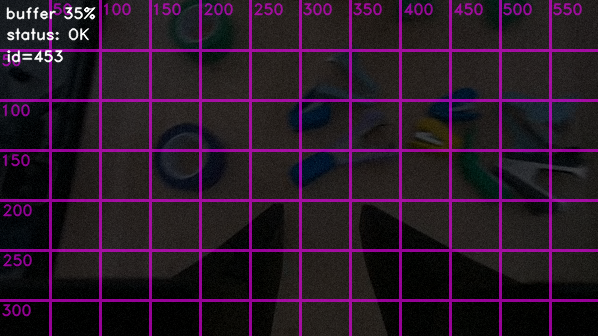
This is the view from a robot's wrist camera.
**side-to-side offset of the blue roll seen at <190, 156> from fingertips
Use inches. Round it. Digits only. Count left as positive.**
5

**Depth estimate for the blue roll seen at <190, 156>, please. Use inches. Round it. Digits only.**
12

